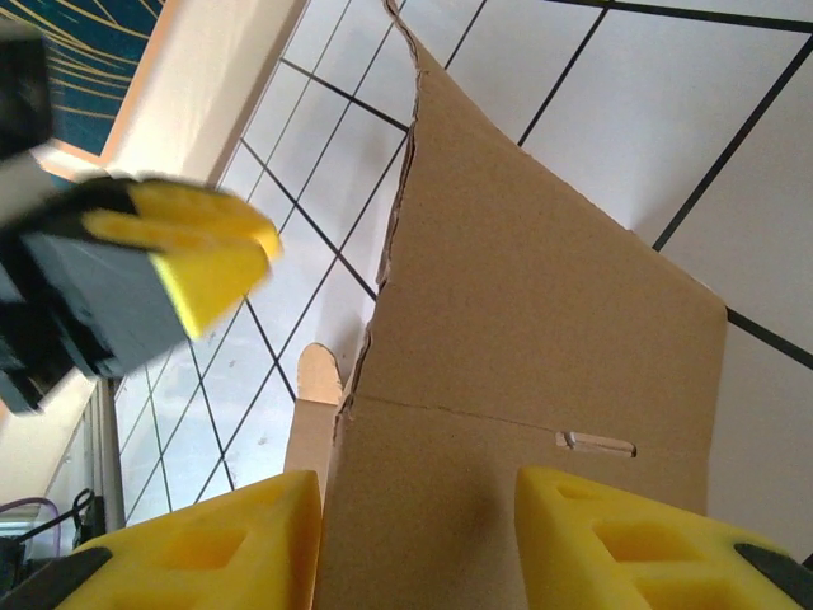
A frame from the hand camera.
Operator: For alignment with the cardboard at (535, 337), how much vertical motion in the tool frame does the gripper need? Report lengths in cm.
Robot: up 2.3 cm
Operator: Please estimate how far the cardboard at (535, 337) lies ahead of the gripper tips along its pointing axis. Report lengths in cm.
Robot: about 1.9 cm
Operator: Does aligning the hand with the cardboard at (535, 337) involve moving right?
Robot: yep
